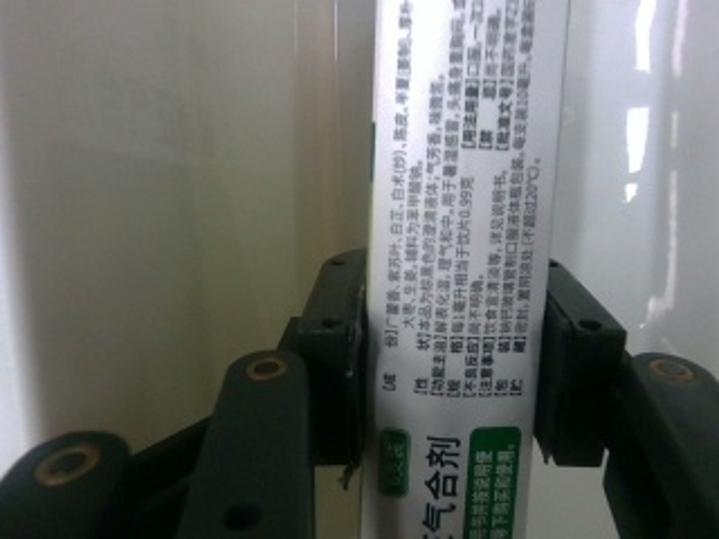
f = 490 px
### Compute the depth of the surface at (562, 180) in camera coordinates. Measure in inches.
6 in

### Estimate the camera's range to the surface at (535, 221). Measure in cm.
8 cm

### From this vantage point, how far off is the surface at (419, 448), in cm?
8 cm

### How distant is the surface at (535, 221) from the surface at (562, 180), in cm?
10 cm

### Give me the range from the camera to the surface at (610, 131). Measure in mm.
157 mm

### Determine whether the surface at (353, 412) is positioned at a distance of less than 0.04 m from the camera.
no

